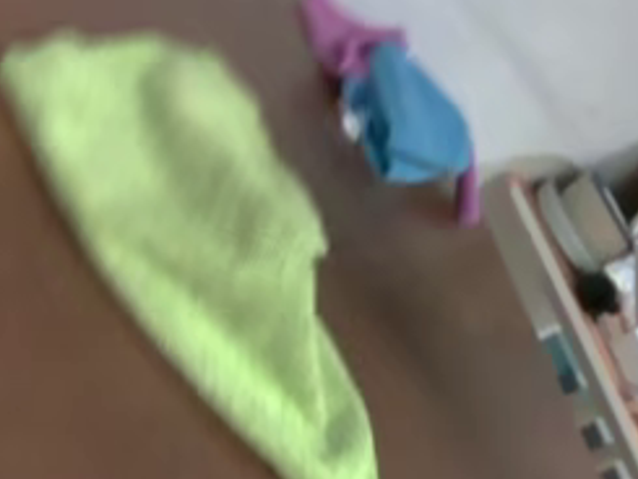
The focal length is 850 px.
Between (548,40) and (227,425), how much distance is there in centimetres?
94.0

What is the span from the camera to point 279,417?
1.355ft

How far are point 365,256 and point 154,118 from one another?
23.8 cm

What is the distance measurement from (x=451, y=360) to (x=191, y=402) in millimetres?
365

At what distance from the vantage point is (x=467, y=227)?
954 millimetres

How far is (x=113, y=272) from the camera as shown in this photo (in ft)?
1.181

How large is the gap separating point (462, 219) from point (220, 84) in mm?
516

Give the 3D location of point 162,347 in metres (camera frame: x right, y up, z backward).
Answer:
(-0.067, -0.047, -0.367)

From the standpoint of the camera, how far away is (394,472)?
0.499 metres

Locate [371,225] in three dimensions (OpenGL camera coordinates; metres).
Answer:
(0.042, 0.011, -0.670)

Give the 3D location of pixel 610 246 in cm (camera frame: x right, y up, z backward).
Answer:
(49.7, -1.1, -141.4)

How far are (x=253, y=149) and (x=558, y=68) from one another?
88.0 cm

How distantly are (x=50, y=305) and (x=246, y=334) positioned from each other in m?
0.124

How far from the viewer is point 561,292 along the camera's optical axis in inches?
50.61

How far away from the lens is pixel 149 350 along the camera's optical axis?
1.172 ft

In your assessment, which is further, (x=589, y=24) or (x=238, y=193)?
(x=589, y=24)

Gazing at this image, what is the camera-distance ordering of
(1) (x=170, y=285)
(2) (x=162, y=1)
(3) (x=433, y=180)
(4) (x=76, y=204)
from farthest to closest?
(3) (x=433, y=180) > (2) (x=162, y=1) > (1) (x=170, y=285) > (4) (x=76, y=204)

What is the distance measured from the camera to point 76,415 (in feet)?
0.998

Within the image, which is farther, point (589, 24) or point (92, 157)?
point (589, 24)

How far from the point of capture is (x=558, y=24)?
3.772 ft

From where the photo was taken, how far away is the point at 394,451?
51.3cm

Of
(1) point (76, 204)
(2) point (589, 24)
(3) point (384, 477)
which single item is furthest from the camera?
(2) point (589, 24)
